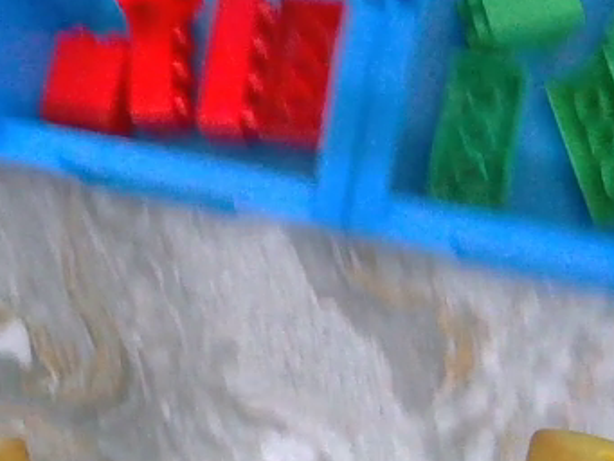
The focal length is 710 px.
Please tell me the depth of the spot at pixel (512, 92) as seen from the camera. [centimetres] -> 29.9
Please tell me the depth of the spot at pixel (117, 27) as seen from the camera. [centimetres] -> 32.7
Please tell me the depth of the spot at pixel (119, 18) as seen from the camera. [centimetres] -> 32.9
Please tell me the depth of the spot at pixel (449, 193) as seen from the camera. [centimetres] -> 29.6
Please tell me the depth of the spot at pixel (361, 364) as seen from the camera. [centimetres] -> 30.5
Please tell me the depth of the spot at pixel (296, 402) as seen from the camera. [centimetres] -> 30.4
